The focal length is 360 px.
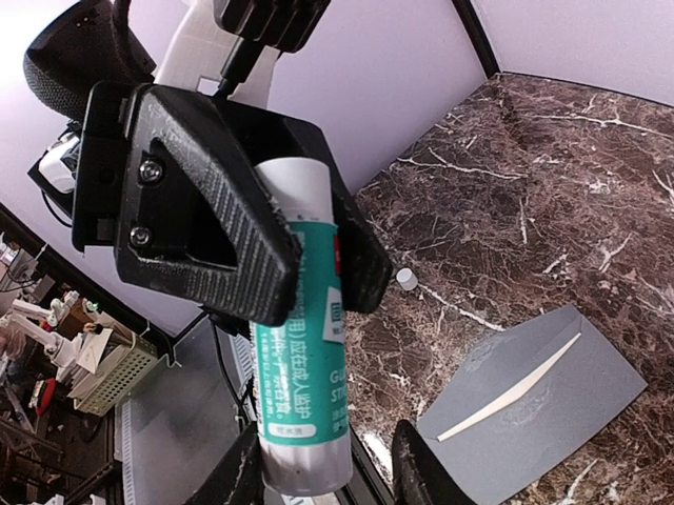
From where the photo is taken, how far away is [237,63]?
12.2 cm

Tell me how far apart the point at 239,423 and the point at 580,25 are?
0.895 meters

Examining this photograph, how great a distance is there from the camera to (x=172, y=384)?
660 millimetres

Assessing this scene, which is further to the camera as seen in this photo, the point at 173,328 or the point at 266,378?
the point at 173,328

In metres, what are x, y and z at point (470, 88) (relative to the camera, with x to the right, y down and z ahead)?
(0.349, -0.401, 0.773)

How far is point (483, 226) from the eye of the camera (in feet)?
1.579

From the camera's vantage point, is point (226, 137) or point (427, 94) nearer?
point (226, 137)

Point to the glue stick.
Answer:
(303, 357)

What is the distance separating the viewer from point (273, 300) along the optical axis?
68 millimetres

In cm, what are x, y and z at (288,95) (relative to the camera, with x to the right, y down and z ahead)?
(-7.2, -29.1, 62.0)

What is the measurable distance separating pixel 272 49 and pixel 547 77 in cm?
76.9

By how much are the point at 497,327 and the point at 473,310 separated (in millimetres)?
40

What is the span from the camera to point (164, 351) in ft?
2.437

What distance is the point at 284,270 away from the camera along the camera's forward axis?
0.215 ft

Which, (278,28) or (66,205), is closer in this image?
(278,28)

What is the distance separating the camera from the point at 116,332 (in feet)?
2.397

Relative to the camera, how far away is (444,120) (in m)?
0.710

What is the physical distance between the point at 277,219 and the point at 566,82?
2.511 ft
